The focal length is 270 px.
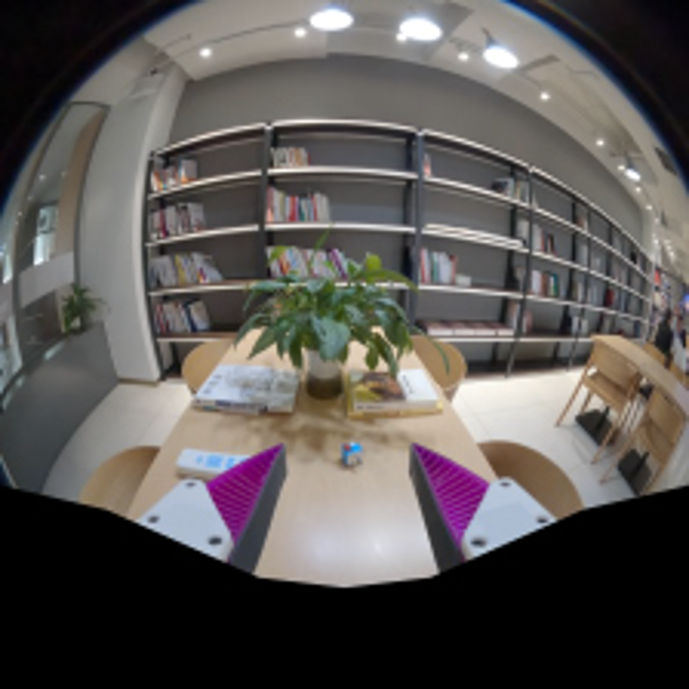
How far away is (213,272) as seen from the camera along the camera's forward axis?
6.269 feet

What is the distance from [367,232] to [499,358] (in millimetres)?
1844

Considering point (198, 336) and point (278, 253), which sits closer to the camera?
point (278, 253)

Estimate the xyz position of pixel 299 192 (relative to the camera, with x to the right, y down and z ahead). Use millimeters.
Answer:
(-350, -1171, 1830)

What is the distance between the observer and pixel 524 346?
245.7cm

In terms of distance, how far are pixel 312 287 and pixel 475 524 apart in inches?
19.01

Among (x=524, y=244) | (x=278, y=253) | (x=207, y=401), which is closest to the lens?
(x=207, y=401)

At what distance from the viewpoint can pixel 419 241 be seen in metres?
1.766

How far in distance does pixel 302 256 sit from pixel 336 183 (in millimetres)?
662

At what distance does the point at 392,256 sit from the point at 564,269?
2078mm

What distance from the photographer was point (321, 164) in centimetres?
176.4

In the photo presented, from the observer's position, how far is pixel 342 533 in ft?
1.076

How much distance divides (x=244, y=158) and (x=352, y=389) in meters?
2.088

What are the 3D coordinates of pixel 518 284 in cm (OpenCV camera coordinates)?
(159.6, -54.5, 206.5)

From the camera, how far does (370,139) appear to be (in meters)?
1.691

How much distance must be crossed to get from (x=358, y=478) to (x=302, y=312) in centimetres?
32.5

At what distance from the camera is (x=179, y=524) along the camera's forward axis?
0.064m

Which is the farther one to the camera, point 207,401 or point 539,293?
point 539,293

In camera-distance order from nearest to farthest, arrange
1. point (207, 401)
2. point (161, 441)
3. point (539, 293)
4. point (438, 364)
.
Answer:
point (207, 401)
point (438, 364)
point (161, 441)
point (539, 293)

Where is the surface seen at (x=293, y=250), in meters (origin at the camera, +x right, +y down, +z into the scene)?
(-0.371, -0.671, 1.841)

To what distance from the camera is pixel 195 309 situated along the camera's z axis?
195.5 centimetres

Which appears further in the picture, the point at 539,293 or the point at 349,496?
the point at 539,293

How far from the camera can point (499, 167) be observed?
1760 mm
